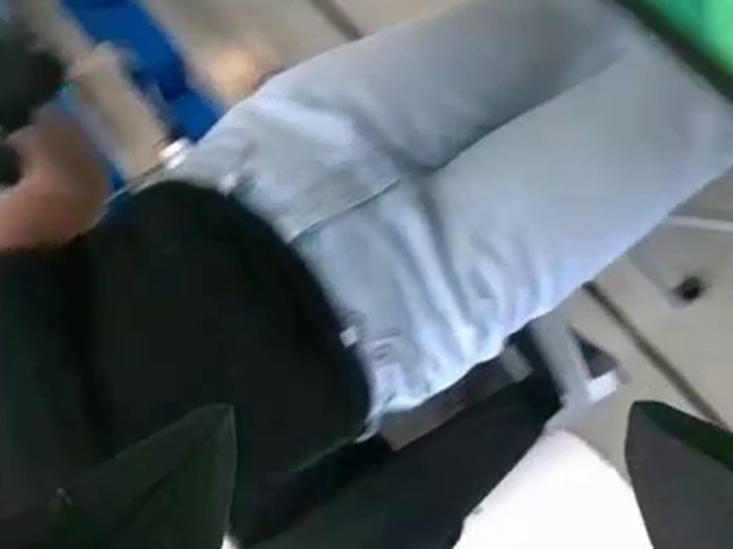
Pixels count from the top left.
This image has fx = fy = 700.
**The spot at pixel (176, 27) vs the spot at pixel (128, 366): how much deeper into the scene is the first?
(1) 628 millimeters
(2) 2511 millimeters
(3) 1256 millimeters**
2

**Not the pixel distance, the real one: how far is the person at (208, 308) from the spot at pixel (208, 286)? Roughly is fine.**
17 millimeters

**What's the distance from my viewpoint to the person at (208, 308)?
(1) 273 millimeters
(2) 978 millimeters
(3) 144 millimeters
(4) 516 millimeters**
4

